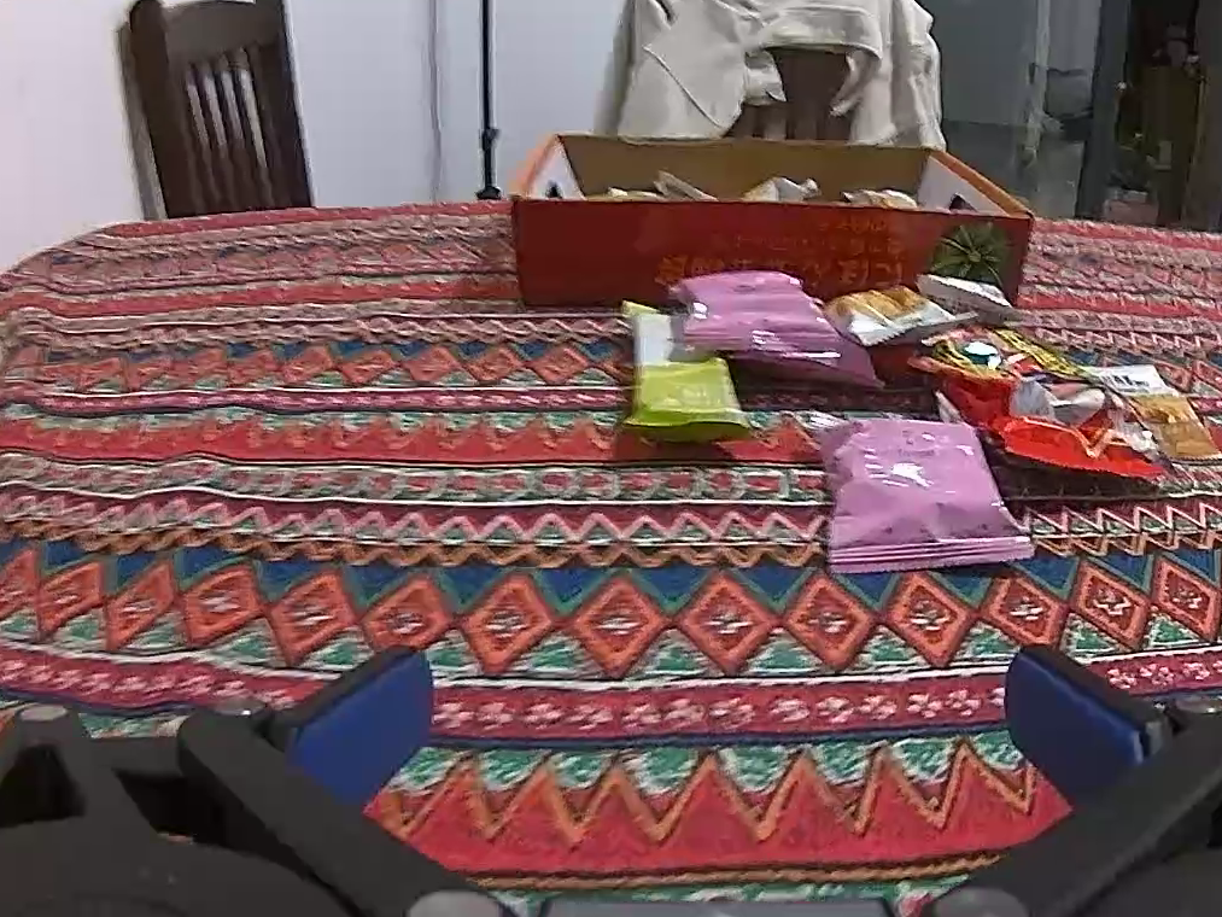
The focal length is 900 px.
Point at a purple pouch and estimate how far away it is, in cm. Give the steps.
Position in the image: (916, 496)
Edges: (830, 498), (997, 486)
Span in pixels = √((997 - 830)² + (498 - 486)²) = 167 px
True span ≈ 6.6 cm
Depth = focal length · true span / span in pixels = 900 · 6.6 / 167 = 35.6 cm
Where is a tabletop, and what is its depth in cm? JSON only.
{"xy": [245, 473], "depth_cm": 36.2}
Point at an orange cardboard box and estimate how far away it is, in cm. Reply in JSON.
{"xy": [764, 243], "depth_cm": 53.6}
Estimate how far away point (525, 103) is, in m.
1.844
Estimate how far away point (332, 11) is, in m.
1.273
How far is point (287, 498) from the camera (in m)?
0.347
